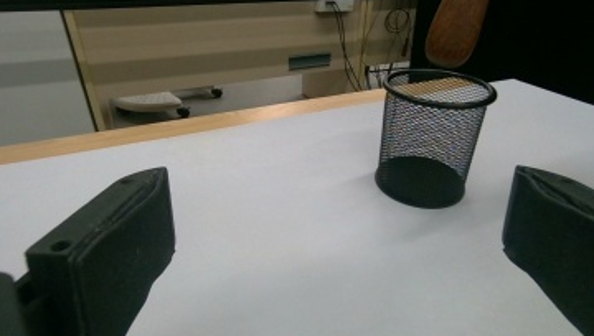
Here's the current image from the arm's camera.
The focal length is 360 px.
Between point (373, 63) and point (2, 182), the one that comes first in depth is point (2, 182).
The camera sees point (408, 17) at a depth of 164.4 centimeters.
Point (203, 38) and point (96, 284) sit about 143.1 centimeters from each other.
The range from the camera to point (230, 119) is 50.9 centimeters.
